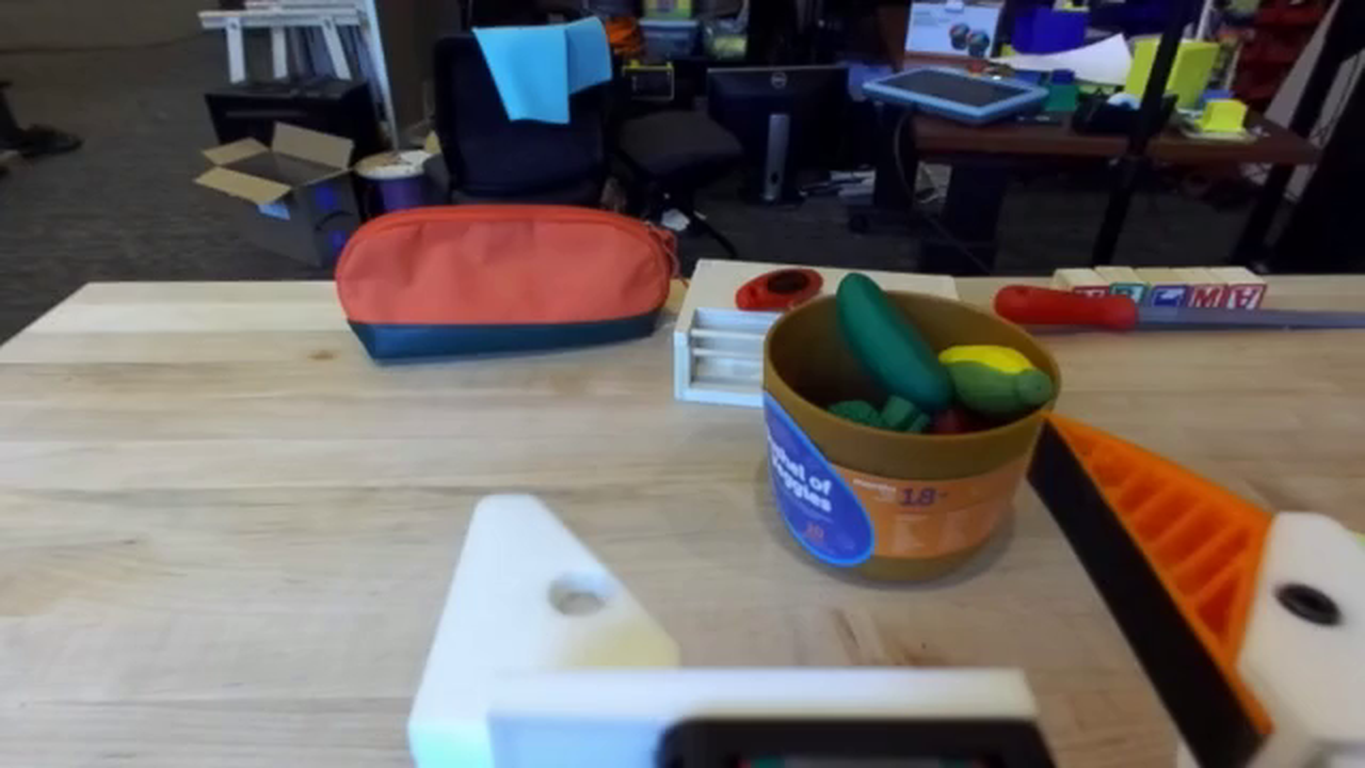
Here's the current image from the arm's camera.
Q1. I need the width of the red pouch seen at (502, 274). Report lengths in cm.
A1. Approximately 10.4 cm.

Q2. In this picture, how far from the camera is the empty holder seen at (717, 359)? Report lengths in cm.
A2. Approximately 51.5 cm.

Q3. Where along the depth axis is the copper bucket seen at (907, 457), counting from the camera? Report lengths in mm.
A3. Approximately 328 mm.

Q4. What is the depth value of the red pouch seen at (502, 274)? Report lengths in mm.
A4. Approximately 547 mm.

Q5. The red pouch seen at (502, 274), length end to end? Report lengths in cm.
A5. Approximately 23.9 cm.

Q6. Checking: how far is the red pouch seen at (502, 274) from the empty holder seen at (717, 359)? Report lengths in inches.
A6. Approximately 6.5 in.

